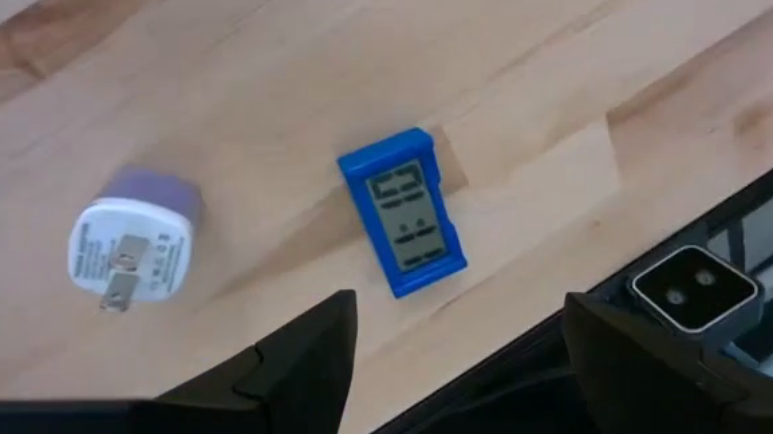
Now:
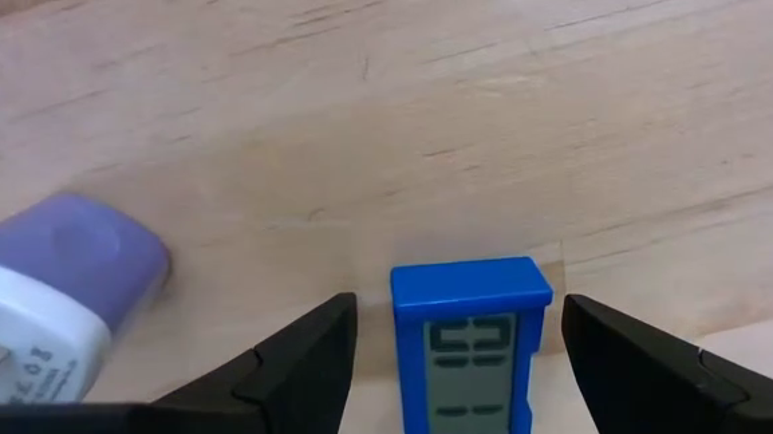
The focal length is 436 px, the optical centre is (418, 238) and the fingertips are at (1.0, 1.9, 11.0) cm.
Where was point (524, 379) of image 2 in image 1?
[440, 201]
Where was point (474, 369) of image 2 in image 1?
[407, 204]
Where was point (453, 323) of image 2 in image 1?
[383, 177]
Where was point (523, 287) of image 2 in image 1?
[415, 140]
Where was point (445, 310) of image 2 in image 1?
[375, 167]
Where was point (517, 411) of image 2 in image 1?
[444, 226]
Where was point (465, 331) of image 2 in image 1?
[392, 181]
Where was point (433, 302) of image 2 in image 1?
[366, 163]
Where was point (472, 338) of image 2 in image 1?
[398, 184]
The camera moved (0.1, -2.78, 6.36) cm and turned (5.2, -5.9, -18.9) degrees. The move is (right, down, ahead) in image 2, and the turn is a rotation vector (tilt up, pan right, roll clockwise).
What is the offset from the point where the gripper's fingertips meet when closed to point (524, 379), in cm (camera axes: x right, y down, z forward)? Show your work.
Match in image 1: (440, 201)
Lens distortion: small
With the camera's turn undone = (440, 201) rotated by (-5.2, 5.9, 18.9) degrees = (489, 256)
Shift in y = 256 − 379 = -123 px
Pixels from centre = 256 − 238 = 18 px
Depth = (focal length × move down − pixels from centre × move ahead) / shift = (436 × (-2.78) − 18 × 6.36) / (-123) = (-1212.08 − 114.48) / (-123) = -1326.56 / (-123) = 10.8 cm
Right of the camera = (x − centre x) × depth / focal length = (524 − 418) × 10.8 / 436 = 2.6 cm
Down from the camera = (y − centre y) × depth / focal length = (379 − 238) × 10.8 / 436 = 3.5 cm
Offset = (right, down, depth) − fingertips = (2.6, 3.5, 10.8) − (1.0, 1.9, 11.0) = (1.6, 1.6, -0.2) cm
Would the fingertips close on that exact spot? maybe
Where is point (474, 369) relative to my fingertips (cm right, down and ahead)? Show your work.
Match in image 1: (407, 204)
Lens distortion: small
With the camera's turn undone = (407, 204) rotated by (-5.2, 5.9, 18.9) degrees = (456, 249)
Shift in y = 249 − 369 = -120 px
Pixels from centre = 249 − 238 = 11 px
Depth = (focal length × move down − pixels from centre × move ahead) / shift = (436 × (-2.78) − 11 × 6.36) / (-120) = (-1212.08 − 69.96) / (-120) = -1282.04 / (-120) = 10.7 cm
Right of the camera = (x − centre x) × depth / focal length = (474 − 418) × 10.7 / 436 = 1.4 cm
Down from the camera = (y − centre y) × depth / focal length = (369 − 238) × 10.7 / 436 = 3.2 cm
Offset = (right, down, depth) − fingertips = (1.4, 3.2, 10.7) − (1.0, 1.9, 11.0) = (0.4, 1.3, -0.3) cm
Would the fingertips close on that exact spot? maybe
